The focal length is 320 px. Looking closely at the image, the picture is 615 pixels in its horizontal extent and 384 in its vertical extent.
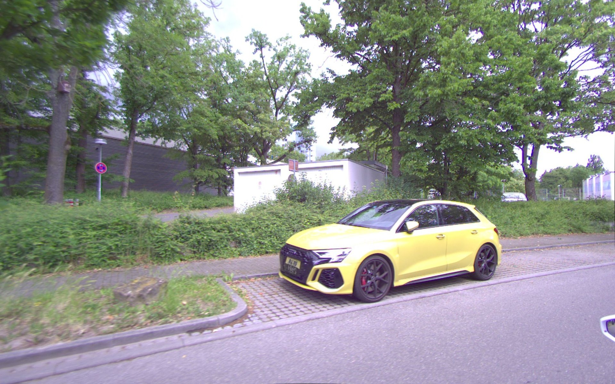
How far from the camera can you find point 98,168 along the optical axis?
59.4 ft

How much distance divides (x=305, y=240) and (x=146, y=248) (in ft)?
12.5

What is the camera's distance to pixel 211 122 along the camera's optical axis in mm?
22713

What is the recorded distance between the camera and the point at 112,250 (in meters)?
6.39

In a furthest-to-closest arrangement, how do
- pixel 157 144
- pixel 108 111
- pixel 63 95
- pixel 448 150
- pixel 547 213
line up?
1. pixel 157 144
2. pixel 108 111
3. pixel 547 213
4. pixel 448 150
5. pixel 63 95

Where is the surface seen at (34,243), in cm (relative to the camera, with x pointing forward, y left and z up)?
(573, 500, -85)

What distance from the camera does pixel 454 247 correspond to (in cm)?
533

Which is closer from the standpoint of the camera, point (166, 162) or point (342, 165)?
point (342, 165)

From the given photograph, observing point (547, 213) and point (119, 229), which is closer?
point (119, 229)

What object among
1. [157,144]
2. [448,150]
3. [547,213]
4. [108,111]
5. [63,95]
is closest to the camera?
[63,95]

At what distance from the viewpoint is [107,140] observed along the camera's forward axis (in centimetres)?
2746

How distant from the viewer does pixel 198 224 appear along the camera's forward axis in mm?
7401

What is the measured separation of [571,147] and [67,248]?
1763cm

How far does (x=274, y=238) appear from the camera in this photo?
317 inches

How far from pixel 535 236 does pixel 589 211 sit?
6.39 metres

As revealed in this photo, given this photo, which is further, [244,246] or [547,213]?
[547,213]

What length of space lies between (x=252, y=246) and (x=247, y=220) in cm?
87

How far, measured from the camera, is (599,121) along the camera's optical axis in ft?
53.2

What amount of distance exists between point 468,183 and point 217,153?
2046cm

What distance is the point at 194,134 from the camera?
91.2ft

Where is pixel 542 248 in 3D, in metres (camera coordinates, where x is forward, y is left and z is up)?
(9.05, -6.67, -1.49)

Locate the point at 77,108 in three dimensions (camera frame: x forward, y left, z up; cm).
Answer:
(1693, 1251, 442)

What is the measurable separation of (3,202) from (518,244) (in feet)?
36.8
